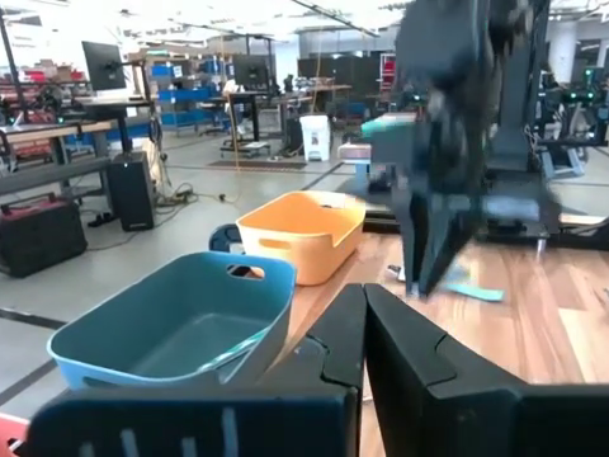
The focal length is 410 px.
**Which has more distance from the camera: the spot at pixel (357,107) or the spot at pixel (78,279)?**
The more distant is the spot at pixel (357,107).

**What's the z-distance of the spot at pixel (335,203) from the camera? Give it in feet.**
About 2.3 ft.

**the depth at the spot at pixel (5,245)? Give it in feet.**
It's about 8.4 ft away.

